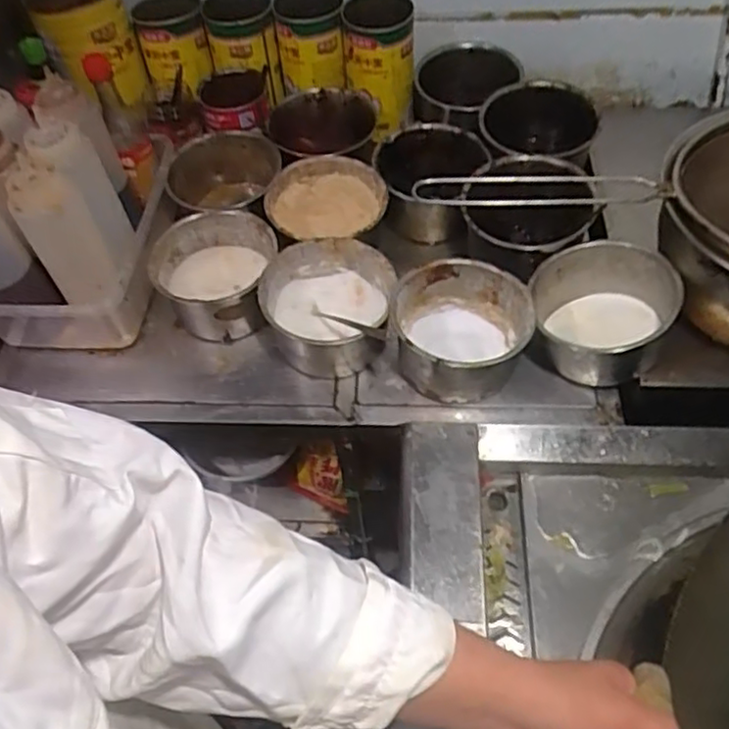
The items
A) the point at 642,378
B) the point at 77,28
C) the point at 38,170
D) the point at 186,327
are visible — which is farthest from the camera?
the point at 77,28

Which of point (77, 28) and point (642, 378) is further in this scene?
point (77, 28)

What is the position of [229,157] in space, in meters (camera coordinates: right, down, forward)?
(-0.191, -0.294, 0.928)

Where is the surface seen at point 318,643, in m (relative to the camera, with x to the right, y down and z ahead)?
(-0.025, 0.155, 0.363)

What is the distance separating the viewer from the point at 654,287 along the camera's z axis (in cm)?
75.2

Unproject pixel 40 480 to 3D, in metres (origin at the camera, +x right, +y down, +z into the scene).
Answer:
(-0.138, 0.049, 0.275)

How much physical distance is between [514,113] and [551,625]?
0.63m

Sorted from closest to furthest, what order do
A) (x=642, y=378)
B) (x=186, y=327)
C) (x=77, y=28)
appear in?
(x=642, y=378)
(x=186, y=327)
(x=77, y=28)

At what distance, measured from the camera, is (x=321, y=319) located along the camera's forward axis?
2.577 feet

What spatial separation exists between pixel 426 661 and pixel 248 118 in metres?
0.73

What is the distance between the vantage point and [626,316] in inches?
30.56

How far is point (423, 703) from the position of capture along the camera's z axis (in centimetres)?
38.5

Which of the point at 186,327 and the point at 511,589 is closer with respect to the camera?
the point at 511,589

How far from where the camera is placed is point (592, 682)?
1.300ft

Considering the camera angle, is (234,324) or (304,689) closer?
(304,689)

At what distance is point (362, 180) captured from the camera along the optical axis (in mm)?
857

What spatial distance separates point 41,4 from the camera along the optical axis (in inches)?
37.34

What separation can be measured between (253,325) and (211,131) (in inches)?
12.02

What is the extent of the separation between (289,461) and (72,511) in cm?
75.6

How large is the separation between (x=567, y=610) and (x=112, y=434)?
1.626 ft

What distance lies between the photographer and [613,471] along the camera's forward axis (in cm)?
71.7

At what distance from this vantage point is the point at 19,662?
235 millimetres

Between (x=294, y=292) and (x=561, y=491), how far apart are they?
38.7 centimetres
